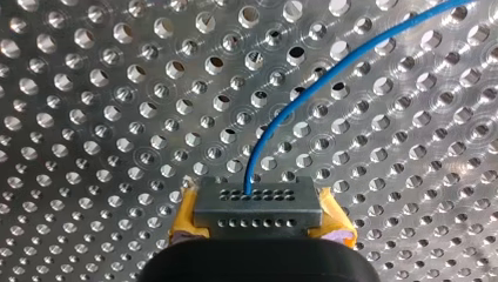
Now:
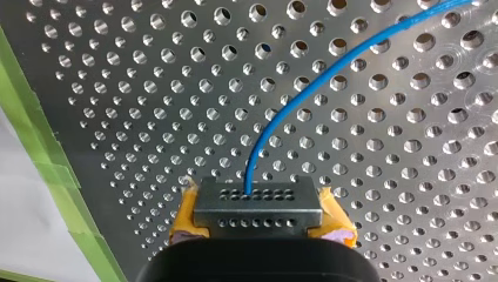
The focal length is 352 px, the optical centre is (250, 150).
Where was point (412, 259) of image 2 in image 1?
out of view
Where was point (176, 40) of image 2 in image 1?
out of view
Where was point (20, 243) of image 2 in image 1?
out of view
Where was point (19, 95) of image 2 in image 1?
out of view
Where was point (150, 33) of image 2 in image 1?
out of view
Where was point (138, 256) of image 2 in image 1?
out of view
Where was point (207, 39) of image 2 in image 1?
out of view
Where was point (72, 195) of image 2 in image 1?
out of view
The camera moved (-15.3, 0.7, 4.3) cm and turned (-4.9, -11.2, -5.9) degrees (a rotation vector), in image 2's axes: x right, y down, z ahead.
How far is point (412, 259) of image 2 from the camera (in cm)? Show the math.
Match in image 1: out of view, so can't triangulate
Estimated depth ≈ 25.6 cm
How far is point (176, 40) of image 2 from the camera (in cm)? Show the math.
Match in image 1: out of view, so can't triangulate
Estimated depth ≈ 20.9 cm
